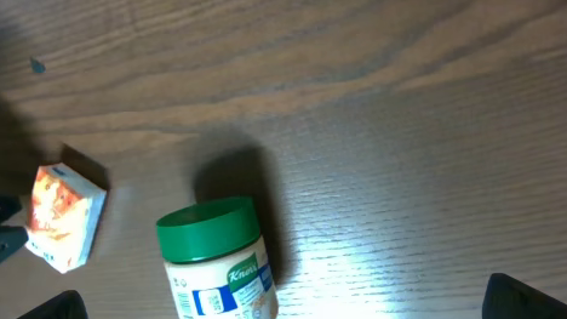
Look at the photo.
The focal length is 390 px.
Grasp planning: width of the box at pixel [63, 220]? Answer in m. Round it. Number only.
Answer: 0.05
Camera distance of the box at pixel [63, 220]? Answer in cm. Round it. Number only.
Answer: 30
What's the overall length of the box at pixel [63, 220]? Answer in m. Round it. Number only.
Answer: 0.08
